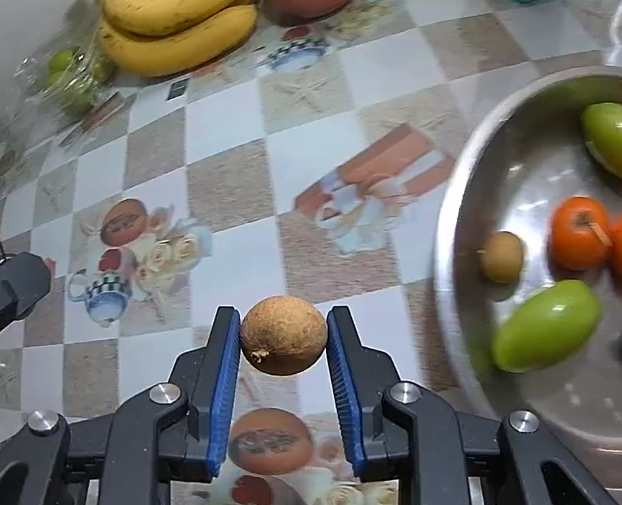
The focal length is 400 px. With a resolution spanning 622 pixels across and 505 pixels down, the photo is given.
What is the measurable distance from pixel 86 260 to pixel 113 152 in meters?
0.103

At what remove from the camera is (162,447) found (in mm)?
69

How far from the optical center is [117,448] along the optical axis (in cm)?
6.2

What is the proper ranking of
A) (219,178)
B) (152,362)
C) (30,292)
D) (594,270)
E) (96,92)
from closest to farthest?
1. (30,292)
2. (594,270)
3. (152,362)
4. (219,178)
5. (96,92)

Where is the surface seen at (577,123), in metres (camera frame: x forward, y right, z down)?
(0.195, 0.165, -0.073)

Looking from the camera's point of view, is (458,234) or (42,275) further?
(458,234)

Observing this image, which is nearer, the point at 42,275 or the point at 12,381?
the point at 42,275

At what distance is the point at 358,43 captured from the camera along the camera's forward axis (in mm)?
275

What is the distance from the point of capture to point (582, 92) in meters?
0.184

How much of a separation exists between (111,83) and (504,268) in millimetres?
420

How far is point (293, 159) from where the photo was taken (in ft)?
0.851

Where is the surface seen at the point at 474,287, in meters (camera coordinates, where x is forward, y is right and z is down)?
(0.187, 0.081, 0.019)

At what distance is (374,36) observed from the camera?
0.895 feet

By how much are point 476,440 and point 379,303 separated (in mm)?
142

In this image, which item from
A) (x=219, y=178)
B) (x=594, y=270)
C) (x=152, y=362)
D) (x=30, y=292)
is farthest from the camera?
(x=219, y=178)

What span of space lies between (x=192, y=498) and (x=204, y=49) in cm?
34.6

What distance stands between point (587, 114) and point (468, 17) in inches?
5.06

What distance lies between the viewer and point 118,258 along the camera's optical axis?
28.5 centimetres

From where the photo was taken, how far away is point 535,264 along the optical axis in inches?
7.61

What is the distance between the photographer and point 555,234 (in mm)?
174

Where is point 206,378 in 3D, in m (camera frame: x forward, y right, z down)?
(0.086, -0.023, 0.029)

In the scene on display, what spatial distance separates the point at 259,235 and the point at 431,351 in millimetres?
126

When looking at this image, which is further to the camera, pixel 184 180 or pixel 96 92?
pixel 96 92
